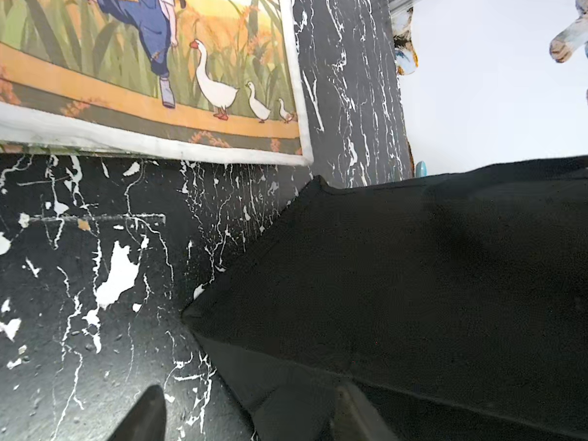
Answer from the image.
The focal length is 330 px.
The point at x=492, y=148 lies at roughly 27.2 inches from the camera.
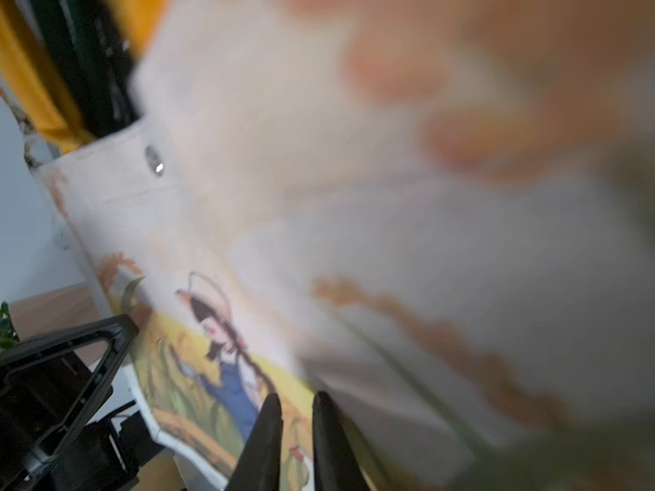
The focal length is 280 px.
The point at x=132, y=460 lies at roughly 12.6 inches from the camera.
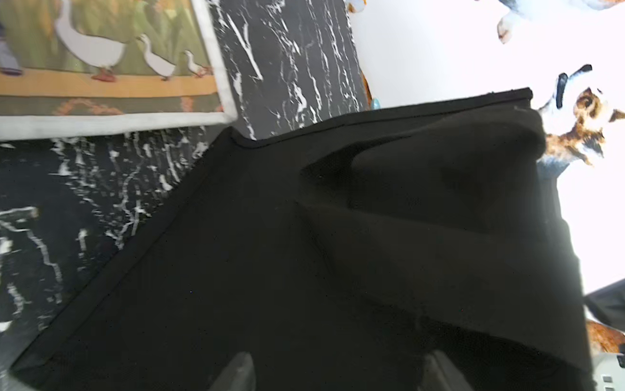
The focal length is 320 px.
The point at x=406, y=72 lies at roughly 27.5 inches from the camera.
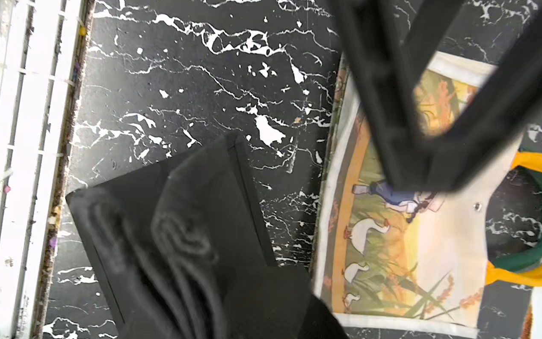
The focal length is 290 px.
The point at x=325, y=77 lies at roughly 15.3 inches from the camera.
